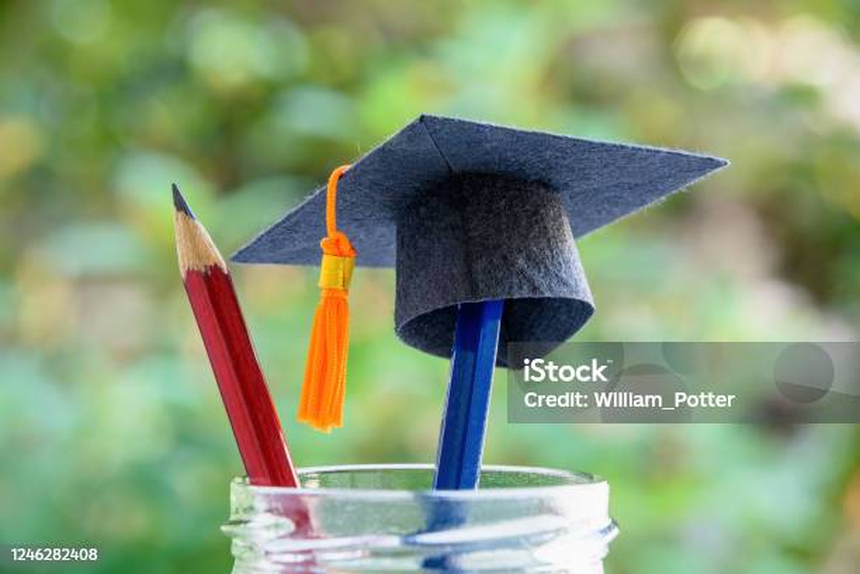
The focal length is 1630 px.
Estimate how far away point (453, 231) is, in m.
0.27
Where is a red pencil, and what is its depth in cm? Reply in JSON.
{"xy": [232, 353], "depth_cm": 26.1}
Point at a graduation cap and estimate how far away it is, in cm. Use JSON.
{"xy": [474, 225], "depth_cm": 27.0}
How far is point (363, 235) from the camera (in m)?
0.30
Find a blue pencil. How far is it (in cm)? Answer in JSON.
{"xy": [468, 396], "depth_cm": 26.4}
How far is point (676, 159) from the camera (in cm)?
27.5
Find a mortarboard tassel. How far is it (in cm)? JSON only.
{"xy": [329, 324], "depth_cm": 29.3}
